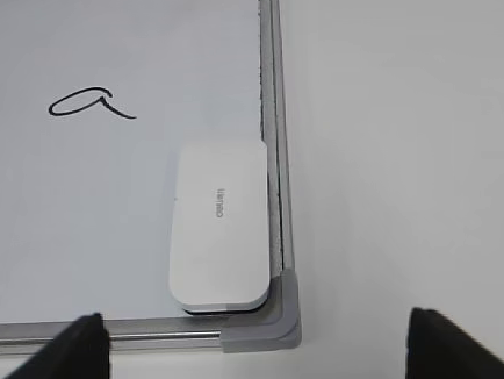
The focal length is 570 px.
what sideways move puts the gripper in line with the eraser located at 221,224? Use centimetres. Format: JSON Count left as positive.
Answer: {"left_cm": 1.7}
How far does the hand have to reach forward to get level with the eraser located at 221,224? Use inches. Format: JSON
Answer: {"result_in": 8.8}
